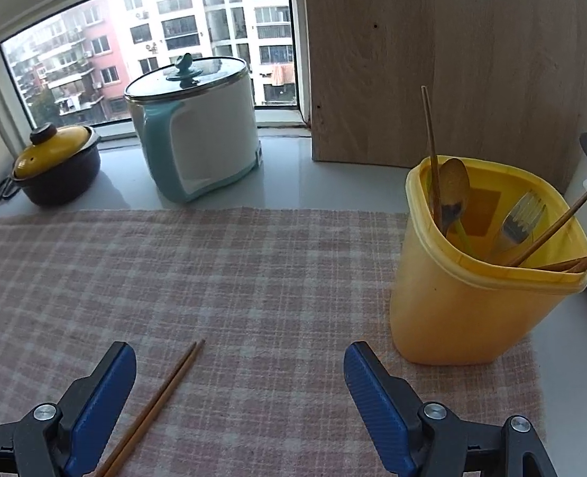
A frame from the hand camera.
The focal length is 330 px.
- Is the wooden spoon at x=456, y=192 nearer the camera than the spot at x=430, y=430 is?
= no
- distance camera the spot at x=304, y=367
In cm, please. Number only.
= 25.7
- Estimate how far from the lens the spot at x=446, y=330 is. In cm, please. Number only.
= 20.5
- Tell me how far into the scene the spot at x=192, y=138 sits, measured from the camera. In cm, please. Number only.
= 35.4
